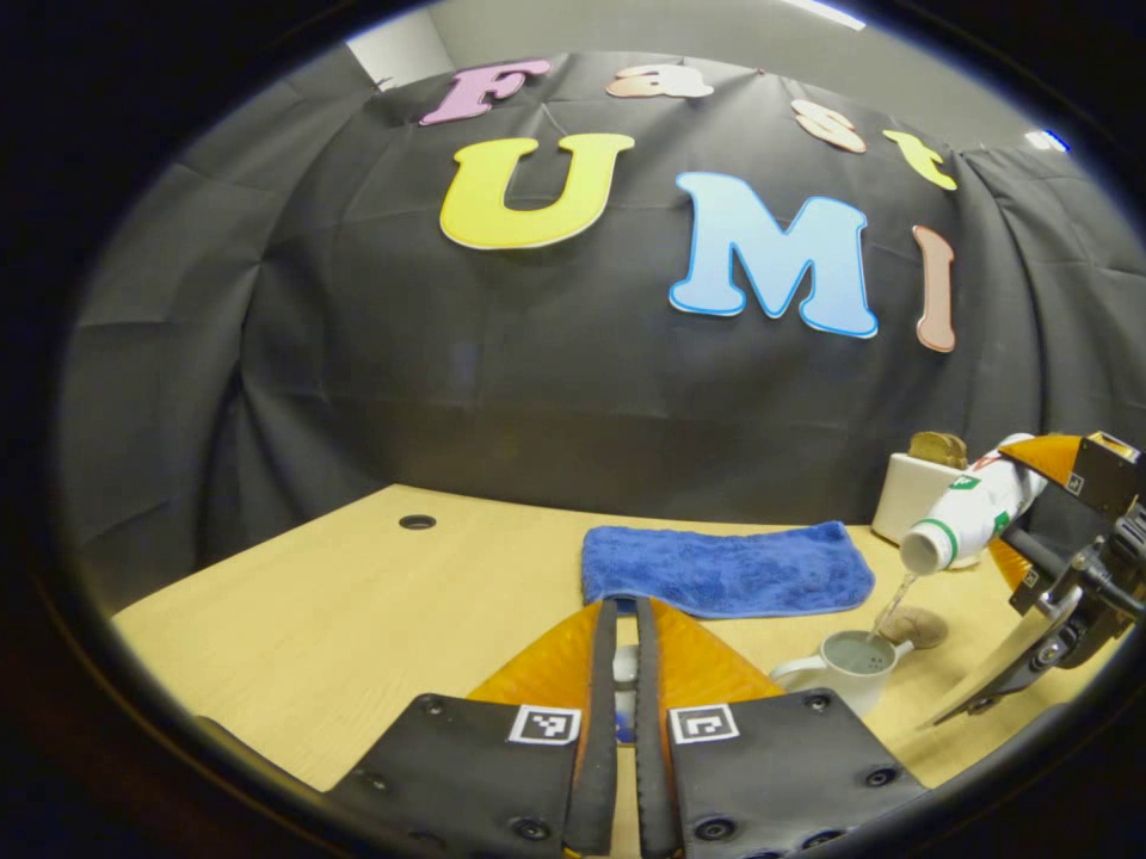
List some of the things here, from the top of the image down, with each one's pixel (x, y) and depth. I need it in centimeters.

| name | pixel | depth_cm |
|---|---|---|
| yellow letter U | [474, 212] | 53.3 |
| blue letter M | [729, 218] | 57.8 |
| blue towel | [817, 569] | 42.1 |
| white mug | [856, 665] | 20.2 |

